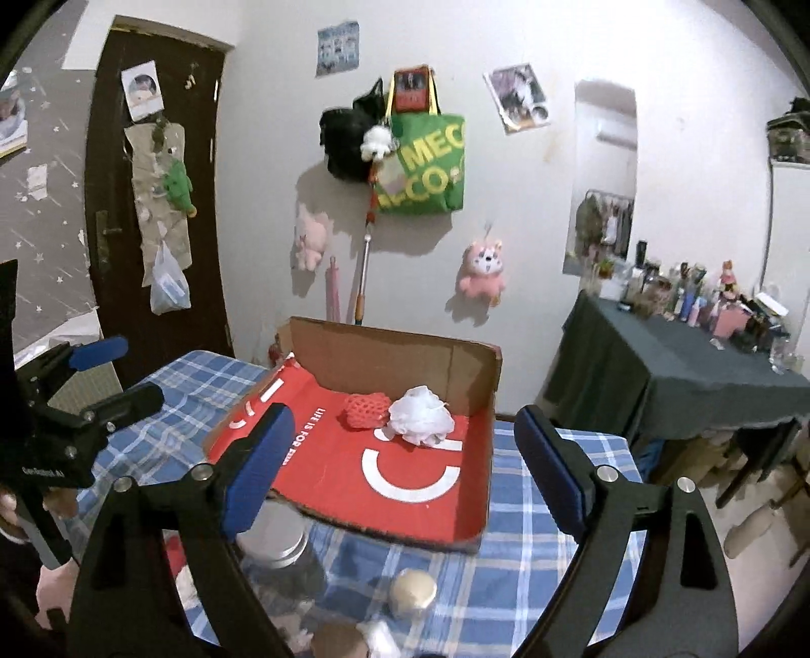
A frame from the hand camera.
Between the checked desk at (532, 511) and the crumpled white bag, which is nearer the lens? Answer: checked desk
Find the true width of the crumpled white bag. Answer in centimeters. Roughly is fine. Digits only. Answer: 9
Estimate the distance between the camera and the open cardboard box. Answer in centimeters. Roughly is fine. Digits only. Answer: 50
